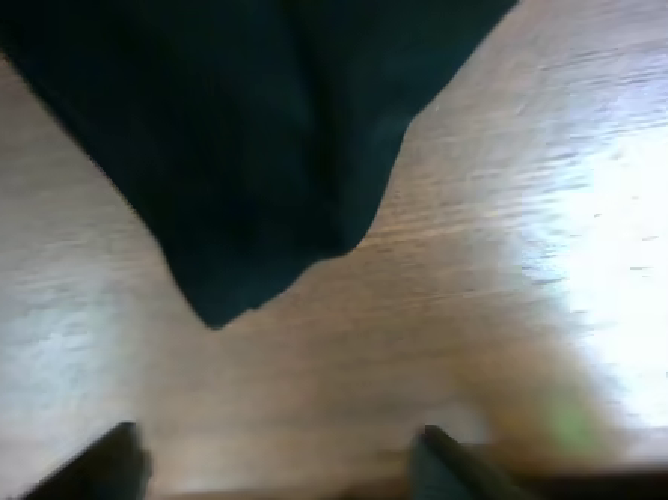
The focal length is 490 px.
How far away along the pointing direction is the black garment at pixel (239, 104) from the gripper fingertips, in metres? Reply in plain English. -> The approach-axis offset between the TCP and the black garment at pixel (239, 104) is 0.06 m.
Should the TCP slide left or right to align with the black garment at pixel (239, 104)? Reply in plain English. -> For alignment with the black garment at pixel (239, 104), the direction of travel is left.
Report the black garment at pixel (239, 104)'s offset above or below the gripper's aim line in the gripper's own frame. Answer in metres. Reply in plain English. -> The up/down offset of the black garment at pixel (239, 104) from the tool axis, in the gripper frame, is 0.06 m up.
